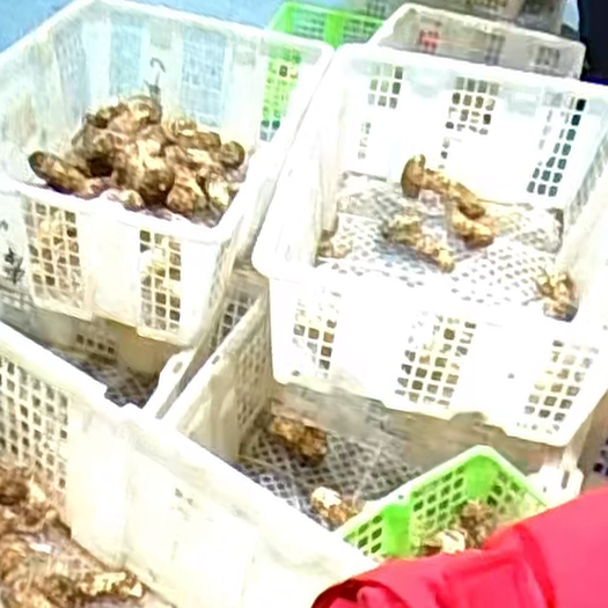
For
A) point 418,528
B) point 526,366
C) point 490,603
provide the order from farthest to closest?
point 526,366 → point 418,528 → point 490,603

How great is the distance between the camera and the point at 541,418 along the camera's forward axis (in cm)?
84.3

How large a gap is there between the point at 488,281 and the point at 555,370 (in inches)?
9.61

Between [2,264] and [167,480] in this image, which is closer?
[167,480]

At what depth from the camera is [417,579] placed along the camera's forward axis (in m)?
0.32

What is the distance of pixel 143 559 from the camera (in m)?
0.68

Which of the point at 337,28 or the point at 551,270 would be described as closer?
the point at 551,270

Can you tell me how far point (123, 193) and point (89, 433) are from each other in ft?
1.47

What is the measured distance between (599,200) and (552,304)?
0.424ft

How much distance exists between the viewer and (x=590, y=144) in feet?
3.56

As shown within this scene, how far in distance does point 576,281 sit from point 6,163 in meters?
0.65

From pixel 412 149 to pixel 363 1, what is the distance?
74.1 centimetres

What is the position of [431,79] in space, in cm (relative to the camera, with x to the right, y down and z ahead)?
(15.0, -26.6, 108.0)

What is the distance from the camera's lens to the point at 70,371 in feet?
2.12

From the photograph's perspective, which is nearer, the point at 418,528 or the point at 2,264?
the point at 418,528

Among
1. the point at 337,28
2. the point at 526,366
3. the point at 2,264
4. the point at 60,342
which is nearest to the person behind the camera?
the point at 526,366

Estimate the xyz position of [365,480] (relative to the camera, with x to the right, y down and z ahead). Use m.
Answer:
(0.068, 0.196, 1.002)

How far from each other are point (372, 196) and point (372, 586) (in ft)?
2.81

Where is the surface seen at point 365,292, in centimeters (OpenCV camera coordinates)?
(5.3, -1.0, 78.6)

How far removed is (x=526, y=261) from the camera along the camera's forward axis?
1.05 m

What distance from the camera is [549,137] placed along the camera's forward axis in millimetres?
1150

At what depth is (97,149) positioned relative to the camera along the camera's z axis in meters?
1.06

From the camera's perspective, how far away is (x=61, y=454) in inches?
27.39
